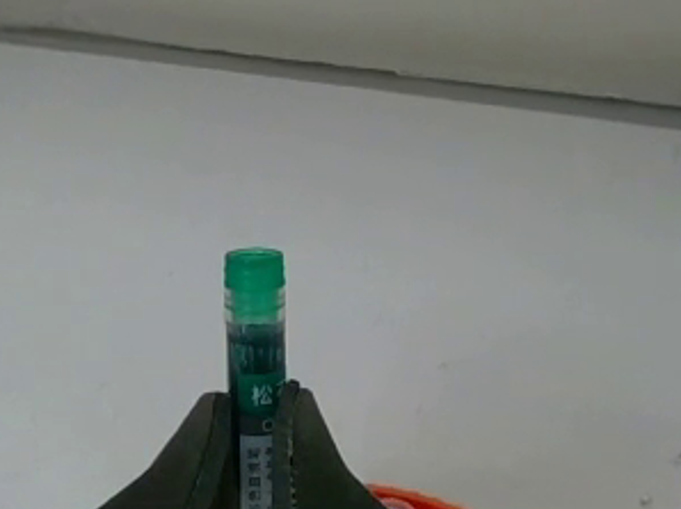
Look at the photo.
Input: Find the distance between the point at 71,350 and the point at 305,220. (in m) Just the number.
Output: 0.131
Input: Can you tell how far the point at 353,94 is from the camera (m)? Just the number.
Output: 0.502
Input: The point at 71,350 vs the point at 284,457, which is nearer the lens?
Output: point at 284,457
